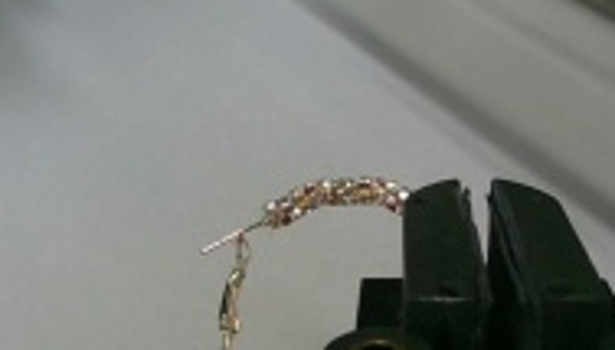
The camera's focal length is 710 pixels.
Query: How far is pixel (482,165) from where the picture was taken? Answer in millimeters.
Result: Pixel (482,165) is at a depth of 222 mm.
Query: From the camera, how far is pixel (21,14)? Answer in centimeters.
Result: Pixel (21,14) is at a depth of 33.8 cm.
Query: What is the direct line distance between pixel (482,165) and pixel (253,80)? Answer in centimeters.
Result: Between pixel (482,165) and pixel (253,80), the distance is 9.7 cm.
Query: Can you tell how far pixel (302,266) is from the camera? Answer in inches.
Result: The estimated depth of pixel (302,266) from the camera is 8.5 in.
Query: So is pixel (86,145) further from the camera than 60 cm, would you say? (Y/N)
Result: N
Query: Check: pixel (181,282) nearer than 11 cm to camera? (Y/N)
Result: N
